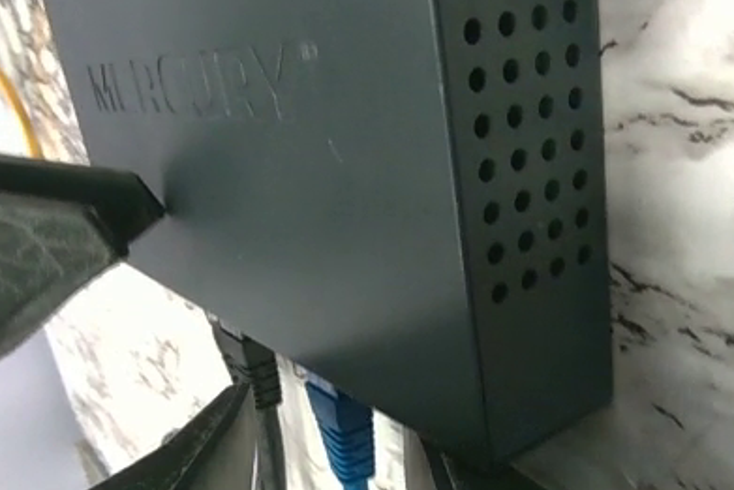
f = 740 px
How far in front of the tool tip does the black plug seen at (252,367) sit along the gripper's pointing direction, ignoring sideways offset (centimetres)? Reply in plain English.
Close to 2.8 cm.
How far must I translate sideways so my jaws align with the black plug seen at (252,367) (centimetres)? Reply in plain English.
Looks like 2.0 cm left.
What left-right shift would put the TCP in line with the blue plug seen at (338,421) (centimetres)? Reply in plain English.
Close to 0.2 cm right.
Camera distance of the blue plug seen at (338,421) (centimetres)? Reply in plain English.
The camera is 14.6 cm from the blue plug seen at (338,421).
